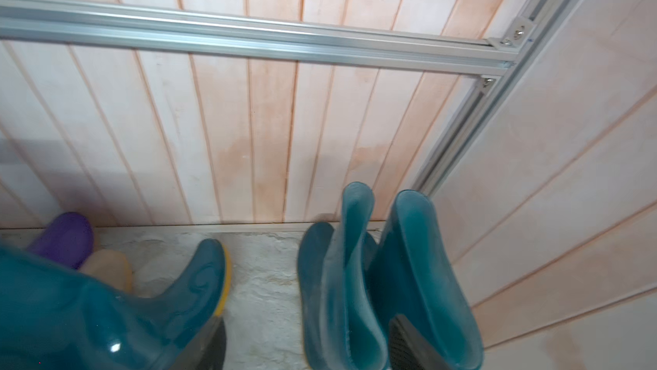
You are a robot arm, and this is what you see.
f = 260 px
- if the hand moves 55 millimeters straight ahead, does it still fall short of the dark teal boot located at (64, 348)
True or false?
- True.
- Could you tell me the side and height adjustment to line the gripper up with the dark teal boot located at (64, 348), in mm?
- Left by 252 millimeters, then down by 173 millimeters.
